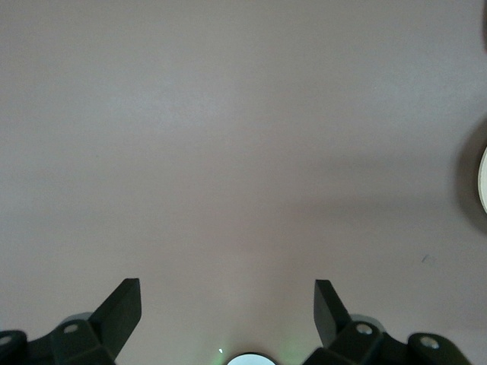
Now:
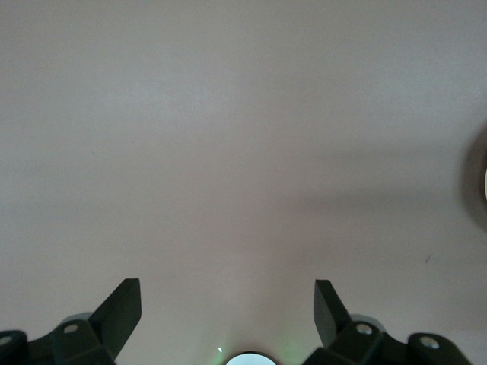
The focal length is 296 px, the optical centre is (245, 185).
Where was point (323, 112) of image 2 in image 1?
[320, 115]
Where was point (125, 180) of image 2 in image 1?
[127, 182]
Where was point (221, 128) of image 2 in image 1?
[221, 131]
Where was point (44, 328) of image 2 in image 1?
[44, 328]
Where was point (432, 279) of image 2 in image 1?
[429, 279]
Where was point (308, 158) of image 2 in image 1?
[305, 160]
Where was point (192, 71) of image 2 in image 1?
[192, 76]
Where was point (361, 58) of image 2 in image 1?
[355, 63]
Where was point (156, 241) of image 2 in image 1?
[157, 242]
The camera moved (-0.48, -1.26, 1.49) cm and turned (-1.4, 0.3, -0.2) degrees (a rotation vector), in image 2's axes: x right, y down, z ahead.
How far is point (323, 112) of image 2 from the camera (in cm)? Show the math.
Same point in image 1: (320, 115)
Lens distortion: small
Corrected for the turn = (320, 115) rotated by (1.4, -0.3, 0.2) degrees = (319, 108)
Parallax in x = 319 - 323 = -4 px, too small to triangulate
Depth ≈ 57.6 cm
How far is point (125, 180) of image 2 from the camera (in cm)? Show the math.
Same point in image 1: (127, 182)
Lens distortion: small
Corrected for the turn = (127, 182) rotated by (1.4, -0.3, 0.2) degrees = (125, 174)
Parallax in y = 174 - 180 = -6 px, too small to triangulate
Depth ≈ 63.5 cm
